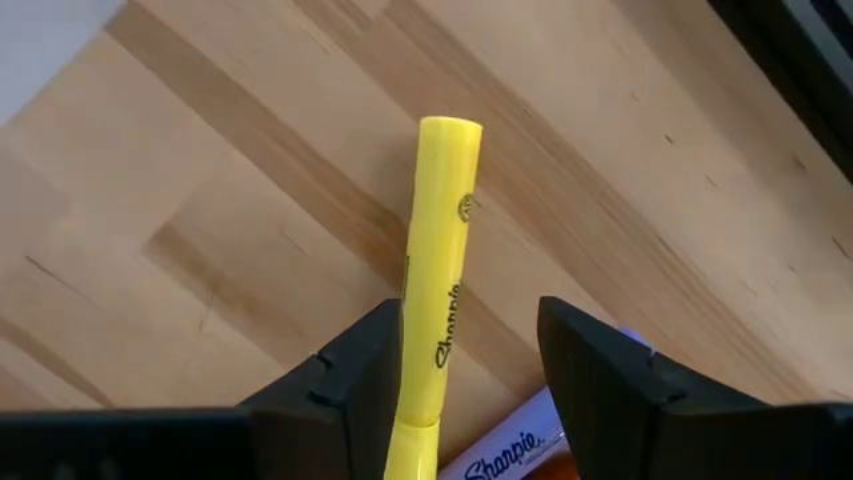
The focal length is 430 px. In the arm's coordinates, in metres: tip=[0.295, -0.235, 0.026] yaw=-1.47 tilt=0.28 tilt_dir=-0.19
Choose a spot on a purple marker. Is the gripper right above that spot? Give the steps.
Purple marker: at (525, 440)
Spot straight below the gripper: (466, 295)
Gap right in the image ≈ 0.020 m
Gap up in the image ≈ -0.049 m
Image right, in the arm's axes = (cos(yaw), sin(yaw)) = (cos(-1.47), sin(-1.47)) = (0.101, -0.995)
Image up, in the arm's axes = (-sin(yaw), cos(yaw)) = (0.995, 0.101)
Move = gap right × image right + gap up × image up = 0.020 × (0.101, -0.995) + (-0.049) × (0.995, 0.101) = (-0.047, -0.025) m
Goal = tip + move = (0.295, -0.235) + (-0.047, -0.025) = (0.248, -0.260) m
Distance to move = √((-0.047)² + (-0.025)²) = 0.053 m
Lined up (within 0.02 m)? 0.053 ≥ 0.02, so no
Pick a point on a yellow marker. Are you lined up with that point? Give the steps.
Yellow marker: at (448, 142)
Spot straight below the gripper: (466, 295)
Gap right in the image ≈ -0.007 m
Gap up in the image ≈ 0.044 m
Image right, in the arm's axes = (cos(yaw), sin(yaw)) = (cos(-1.47), sin(-1.47)) = (0.101, -0.995)
Image up, in the arm's axes = (-sin(yaw), cos(yaw)) = (0.995, 0.101)
Move = gap right × image right + gap up × image up = -0.007 × (0.101, -0.995) + 0.044 × (0.995, 0.101) = (0.043, 0.011) m
Goal = tip + move = (0.295, -0.235) + (0.043, 0.011) = (0.338, -0.224) m
Distance to move = √(0.043² + 0.011²) = 0.044 m
Lined up (within 0.02 m)? 0.044 ≥ 0.02, so no
